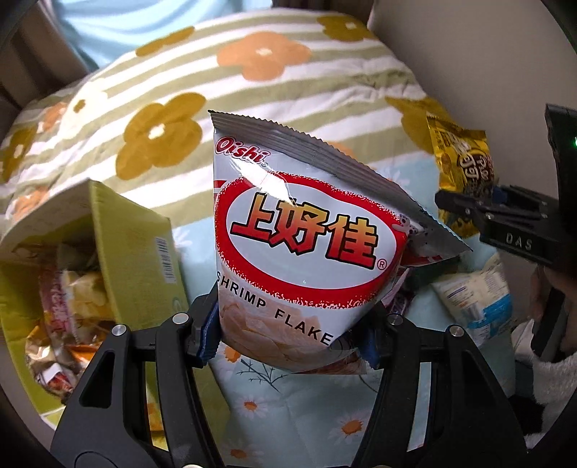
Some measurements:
The real-world distance between the spot at pixel (410, 84) and the spot at pixel (431, 167) is approximately 473 millimetres.
Relative to the camera, the spot at pixel (238, 340) sits at a depth of 75 millimetres.
The nearer to the camera, of the spot at pixel (425, 277) and the spot at pixel (235, 295), is the spot at pixel (235, 295).
